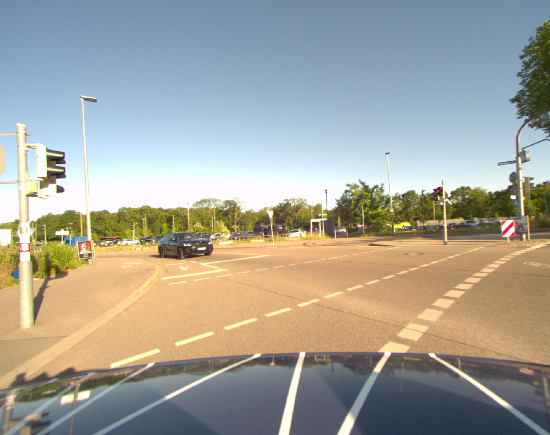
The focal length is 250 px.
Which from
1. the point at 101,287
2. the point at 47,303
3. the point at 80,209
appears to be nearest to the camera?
the point at 47,303

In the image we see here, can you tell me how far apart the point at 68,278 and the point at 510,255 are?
16.6 m

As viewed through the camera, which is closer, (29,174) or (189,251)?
(29,174)

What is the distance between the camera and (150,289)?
312 inches

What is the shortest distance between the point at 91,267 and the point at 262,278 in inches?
399

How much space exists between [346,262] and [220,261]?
23.5 feet

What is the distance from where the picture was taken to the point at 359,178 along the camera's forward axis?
3121cm

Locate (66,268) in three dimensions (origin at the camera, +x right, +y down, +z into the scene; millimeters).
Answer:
(-8692, 2175, 11739)

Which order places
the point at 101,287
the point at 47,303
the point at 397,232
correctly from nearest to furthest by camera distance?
the point at 47,303 → the point at 101,287 → the point at 397,232

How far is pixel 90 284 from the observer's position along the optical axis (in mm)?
8659

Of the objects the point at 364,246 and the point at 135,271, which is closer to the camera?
the point at 135,271

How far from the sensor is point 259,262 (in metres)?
12.3

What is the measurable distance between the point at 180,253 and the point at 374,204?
23660mm

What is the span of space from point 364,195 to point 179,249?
21.3 m

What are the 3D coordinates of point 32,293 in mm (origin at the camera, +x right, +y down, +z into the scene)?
(-6647, 2139, 7790)

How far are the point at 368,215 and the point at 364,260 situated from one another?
20748 millimetres

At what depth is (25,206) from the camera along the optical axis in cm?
483

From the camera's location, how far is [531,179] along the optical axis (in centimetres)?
1114

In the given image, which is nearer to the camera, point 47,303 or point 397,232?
point 47,303

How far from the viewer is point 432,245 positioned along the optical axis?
534 inches

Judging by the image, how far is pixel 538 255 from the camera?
8076 millimetres

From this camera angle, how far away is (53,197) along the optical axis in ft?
16.9

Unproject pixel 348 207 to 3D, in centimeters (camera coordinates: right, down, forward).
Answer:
(972, -122, 3177)
